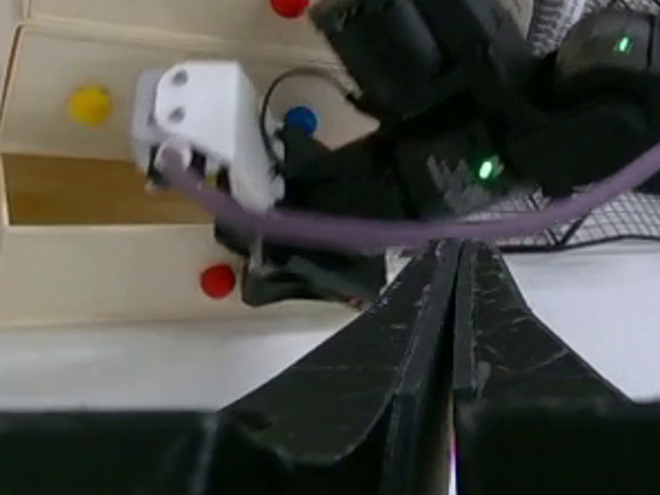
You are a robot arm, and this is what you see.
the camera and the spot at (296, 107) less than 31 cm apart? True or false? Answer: False
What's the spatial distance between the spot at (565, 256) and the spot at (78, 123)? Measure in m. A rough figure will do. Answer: Close to 0.41 m.
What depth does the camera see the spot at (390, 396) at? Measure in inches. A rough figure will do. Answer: Around 3 in.
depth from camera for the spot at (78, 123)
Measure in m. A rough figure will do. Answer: Its depth is about 0.46 m.
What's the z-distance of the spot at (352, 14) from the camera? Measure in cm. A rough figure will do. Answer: Maybe 35 cm.
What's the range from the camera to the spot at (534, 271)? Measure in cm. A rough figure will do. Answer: The spot at (534, 271) sits about 68 cm away.
